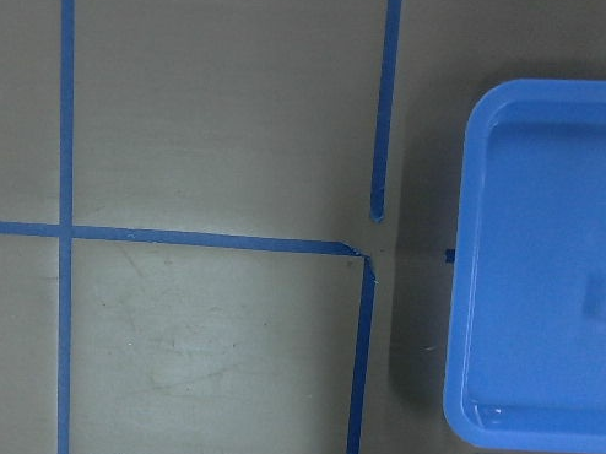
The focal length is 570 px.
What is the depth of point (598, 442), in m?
0.419
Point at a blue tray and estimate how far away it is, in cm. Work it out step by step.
Location: (542, 378)
Edges: (544, 81), (544, 449)
Span in pixels = 449 - 81 = 368 px
Real span ≈ 26.5 cm
Distance from the camera = focal length × real span / span in pixels = 570 × 26.5 / 368 = 41.0 cm
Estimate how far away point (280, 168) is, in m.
0.433
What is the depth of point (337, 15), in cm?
41.4
